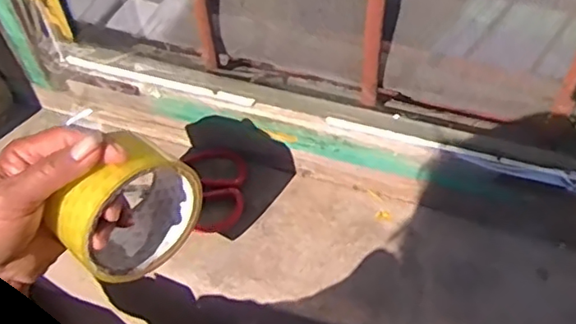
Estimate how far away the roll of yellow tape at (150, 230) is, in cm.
39.3
